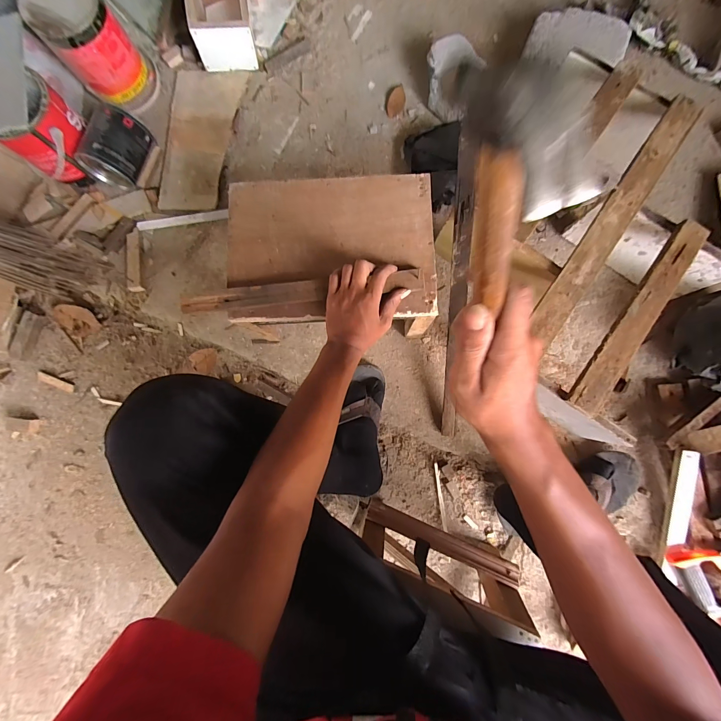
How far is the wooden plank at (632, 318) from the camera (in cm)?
52.7
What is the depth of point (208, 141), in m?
0.75
